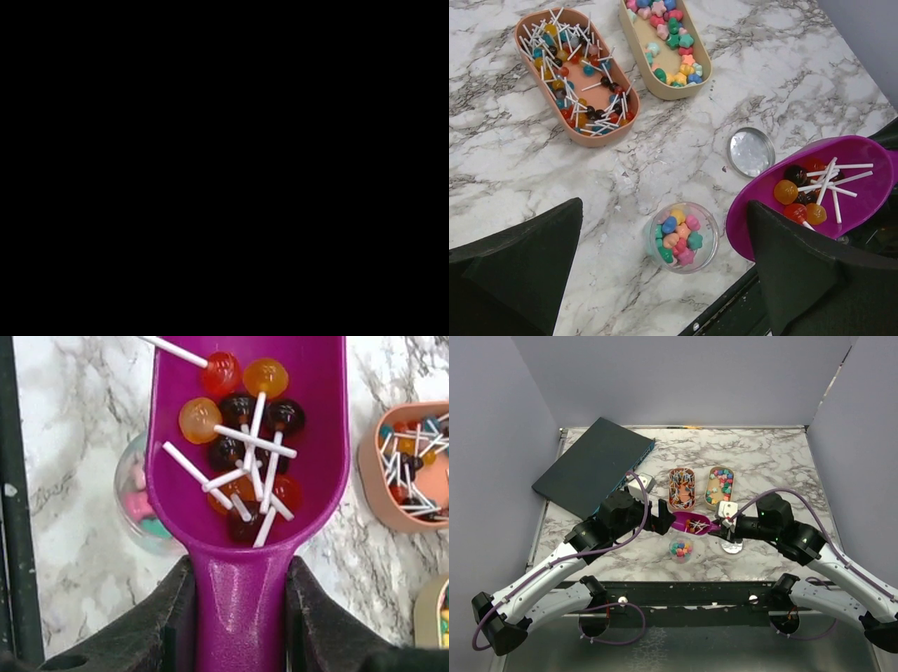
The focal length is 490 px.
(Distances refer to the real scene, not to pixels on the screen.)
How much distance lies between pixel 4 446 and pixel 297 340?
281mm

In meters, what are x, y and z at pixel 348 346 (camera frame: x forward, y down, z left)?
(0.445, -0.145, -0.115)

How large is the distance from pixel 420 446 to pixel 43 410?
30.2 centimetres

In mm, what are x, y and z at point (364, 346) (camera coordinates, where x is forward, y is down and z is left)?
(447, -146, -130)

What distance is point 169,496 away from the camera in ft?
0.460

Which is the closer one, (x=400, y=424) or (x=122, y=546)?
(x=122, y=546)

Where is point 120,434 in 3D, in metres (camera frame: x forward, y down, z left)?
(0.389, -0.053, 0.080)

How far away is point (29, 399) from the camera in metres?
0.385

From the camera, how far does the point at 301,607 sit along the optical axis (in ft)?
0.336

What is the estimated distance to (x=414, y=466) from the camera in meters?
0.402

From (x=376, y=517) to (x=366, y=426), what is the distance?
0.084m

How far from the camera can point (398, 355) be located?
0.451 metres

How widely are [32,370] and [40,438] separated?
5.7 cm

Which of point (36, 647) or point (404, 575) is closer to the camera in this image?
point (36, 647)

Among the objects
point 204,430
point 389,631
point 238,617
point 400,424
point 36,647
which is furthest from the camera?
point 400,424

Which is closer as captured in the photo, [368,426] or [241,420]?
[241,420]

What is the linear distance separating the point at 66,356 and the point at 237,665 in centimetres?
34.3

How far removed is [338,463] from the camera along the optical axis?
133mm

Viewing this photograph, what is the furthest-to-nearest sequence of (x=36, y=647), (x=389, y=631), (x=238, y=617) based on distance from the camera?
1. (x=389, y=631)
2. (x=36, y=647)
3. (x=238, y=617)

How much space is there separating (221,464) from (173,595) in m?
0.058

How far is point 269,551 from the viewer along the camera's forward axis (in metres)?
0.122

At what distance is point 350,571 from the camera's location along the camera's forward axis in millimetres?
389

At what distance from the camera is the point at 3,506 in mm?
364
